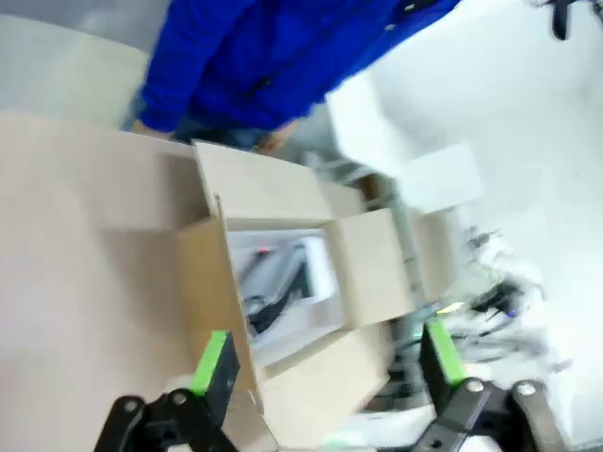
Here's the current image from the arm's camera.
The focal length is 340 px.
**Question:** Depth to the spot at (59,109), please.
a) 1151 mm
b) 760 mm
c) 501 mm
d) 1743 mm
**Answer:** a

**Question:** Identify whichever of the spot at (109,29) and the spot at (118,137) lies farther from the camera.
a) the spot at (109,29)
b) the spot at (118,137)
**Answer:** a

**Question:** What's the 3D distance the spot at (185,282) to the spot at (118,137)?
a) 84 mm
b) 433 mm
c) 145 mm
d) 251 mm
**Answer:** d

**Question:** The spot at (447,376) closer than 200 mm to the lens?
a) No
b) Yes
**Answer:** b

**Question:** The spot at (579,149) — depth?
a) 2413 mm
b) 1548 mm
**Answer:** a

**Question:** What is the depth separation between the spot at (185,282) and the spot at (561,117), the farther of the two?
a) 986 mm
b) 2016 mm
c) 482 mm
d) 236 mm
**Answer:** b

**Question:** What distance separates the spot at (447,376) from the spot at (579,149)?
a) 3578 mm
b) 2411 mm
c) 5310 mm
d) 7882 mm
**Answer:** a

